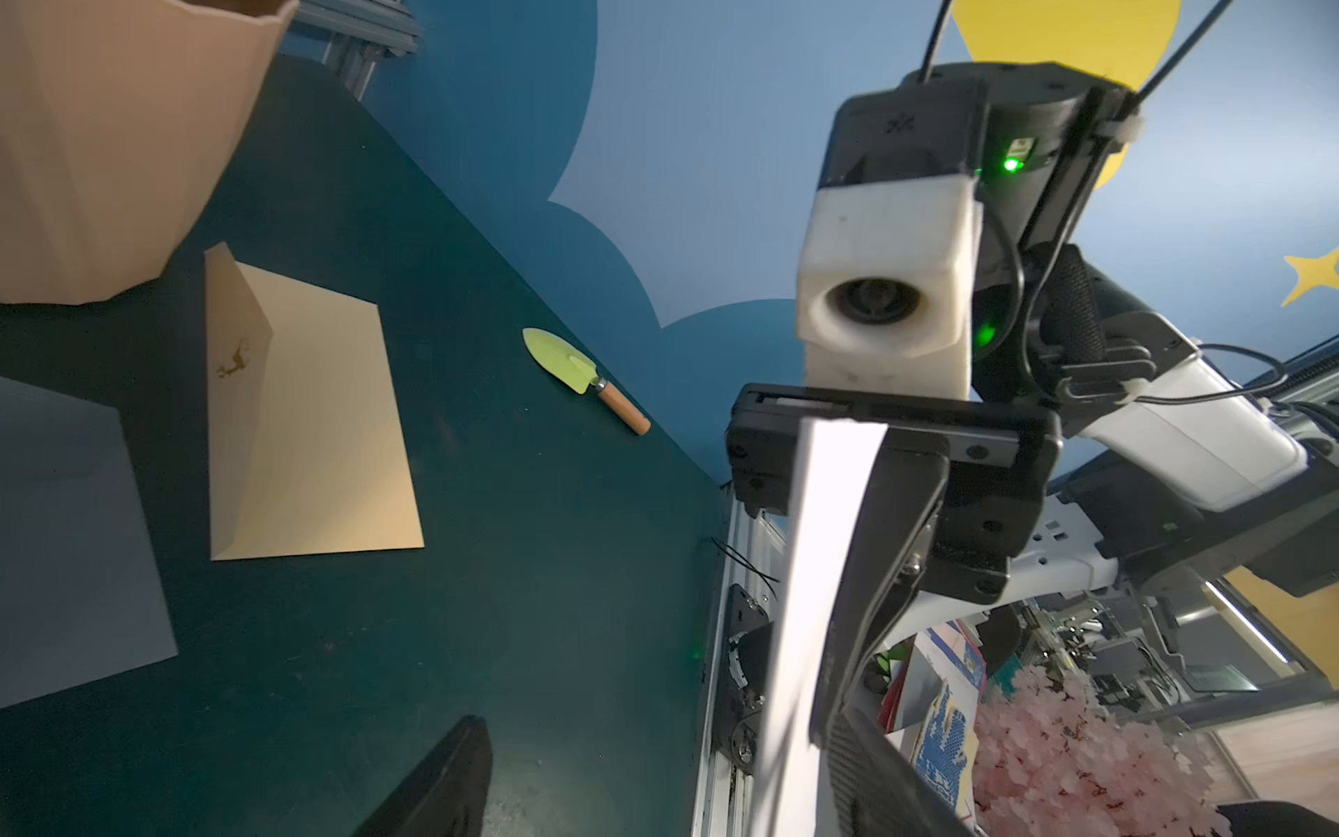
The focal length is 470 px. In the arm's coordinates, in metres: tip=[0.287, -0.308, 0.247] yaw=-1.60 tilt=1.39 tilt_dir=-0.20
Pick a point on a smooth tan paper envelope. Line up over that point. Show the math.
Smooth tan paper envelope: at (319, 435)
Spot straight below the gripper: below the picture
Gap right in the picture ≈ -0.099 m
Gap up in the picture ≈ 0.198 m
Picture right, in the arm's axes = (cos(yaw), sin(yaw)) = (cos(-1.60), sin(-1.60)) = (-0.029, -1.000)
Picture up, in the arm's axes = (-sin(yaw), cos(yaw)) = (1.000, -0.029)
Move = gap right × picture right + gap up × picture up = -0.099 × (-0.029, -1.000) + 0.198 × (1.000, -0.029) = (0.201, 0.093) m
Target = tip + move = (0.287, -0.308) + (0.201, 0.093) = (0.488, -0.215) m
Distance to move = √(0.201² + 0.093²) = 0.221 m
Lined up before moving (within 0.02 m)? 0.221 ≥ 0.02, so no
